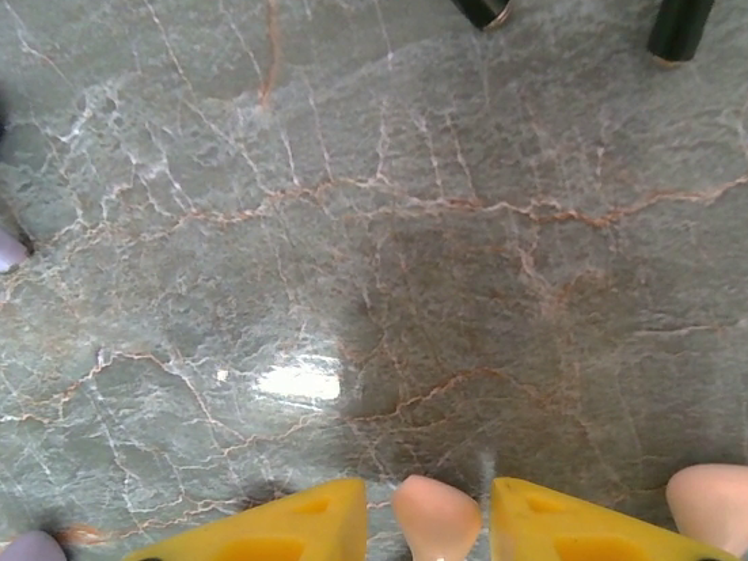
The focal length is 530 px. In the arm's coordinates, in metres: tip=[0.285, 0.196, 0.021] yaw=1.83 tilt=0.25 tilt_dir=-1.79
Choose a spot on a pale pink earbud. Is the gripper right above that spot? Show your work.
Pale pink earbud: at (437, 516)
Where the gripper would land: (428, 500)
Error right in the image ≈ 0.003 m
Error up in the image ≈ 0.000 m
Image right, in the arm's axes = (cos(yaw), sin(yaw)) = (cos(1.83), sin(1.83)) = (-0.256, 0.967)
Image up, in the arm's axes = (-sin(yaw), cos(yaw)) = (-0.967, -0.256)
Move = error right × image right + error up × image up = 0.003 × (-0.256, 0.967) + 0.000 × (-0.967, -0.256) = (-0.001, 0.003) m
Goal = tip + move = (0.285, 0.196) + (-0.001, 0.003) = (0.284, 0.199) m
Length of the move = √((-0.001)² + 0.003²) = 0.003 m
Lined up (within 0.02 m)? 0.003 < 0.02, so yes
